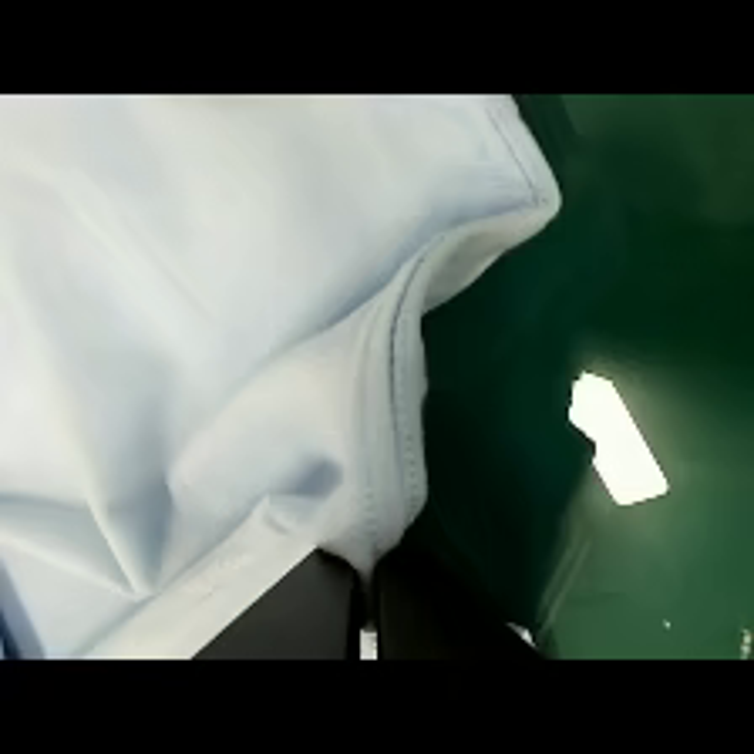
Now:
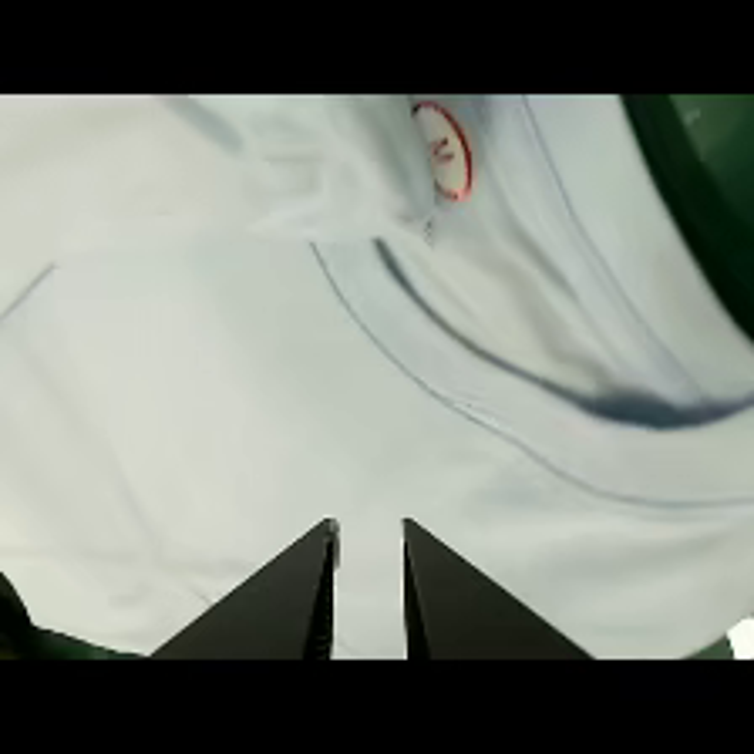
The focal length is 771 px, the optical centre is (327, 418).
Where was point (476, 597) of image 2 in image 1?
on the gripper
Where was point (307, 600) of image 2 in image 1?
on the gripper
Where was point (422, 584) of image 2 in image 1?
on the gripper
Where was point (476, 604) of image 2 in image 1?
on the gripper
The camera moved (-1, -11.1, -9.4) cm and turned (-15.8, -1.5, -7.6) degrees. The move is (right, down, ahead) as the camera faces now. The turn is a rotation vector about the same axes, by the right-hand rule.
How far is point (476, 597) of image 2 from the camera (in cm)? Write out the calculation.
Same point in image 1: it moves with the camera, so can't triangulate
Depth by eye ≈ 12.3 cm
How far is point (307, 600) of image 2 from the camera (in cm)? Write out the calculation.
Same point in image 1: it moves with the camera, so can't triangulate
Depth by eye ≈ 13.0 cm
